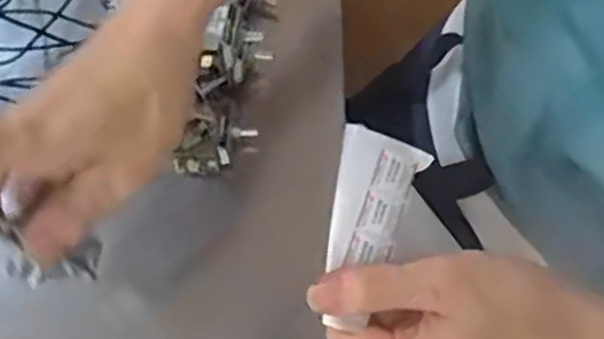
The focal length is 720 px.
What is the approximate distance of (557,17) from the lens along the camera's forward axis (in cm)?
38.1

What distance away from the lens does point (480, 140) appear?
1.522ft

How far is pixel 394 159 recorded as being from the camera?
36.9cm

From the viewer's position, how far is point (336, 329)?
35.9 cm

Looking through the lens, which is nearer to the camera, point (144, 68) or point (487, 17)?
point (144, 68)

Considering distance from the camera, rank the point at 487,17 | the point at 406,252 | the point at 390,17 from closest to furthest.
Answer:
the point at 406,252 → the point at 487,17 → the point at 390,17

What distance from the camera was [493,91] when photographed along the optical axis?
1.444ft

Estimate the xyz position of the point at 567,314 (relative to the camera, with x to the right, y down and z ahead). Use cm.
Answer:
(12.6, 6.9, 34.4)

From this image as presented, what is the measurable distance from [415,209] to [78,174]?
0.551 ft

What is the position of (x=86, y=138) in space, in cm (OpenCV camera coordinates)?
(-10.0, -1.5, 33.2)

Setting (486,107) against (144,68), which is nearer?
(144,68)

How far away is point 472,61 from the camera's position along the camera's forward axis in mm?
459

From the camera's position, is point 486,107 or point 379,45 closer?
point 486,107

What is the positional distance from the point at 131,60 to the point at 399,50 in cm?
26.6

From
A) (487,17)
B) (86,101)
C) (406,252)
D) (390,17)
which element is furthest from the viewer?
(390,17)

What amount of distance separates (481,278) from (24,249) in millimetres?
223

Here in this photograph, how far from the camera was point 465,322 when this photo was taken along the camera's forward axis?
1.113 ft

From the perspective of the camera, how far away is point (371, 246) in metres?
0.367

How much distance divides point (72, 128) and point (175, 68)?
5.5 cm

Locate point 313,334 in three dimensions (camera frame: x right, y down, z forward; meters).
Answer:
(0.009, 0.127, 0.555)

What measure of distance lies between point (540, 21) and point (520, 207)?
0.375ft

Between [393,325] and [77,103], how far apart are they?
0.613ft

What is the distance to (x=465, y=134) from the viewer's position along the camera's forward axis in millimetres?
486
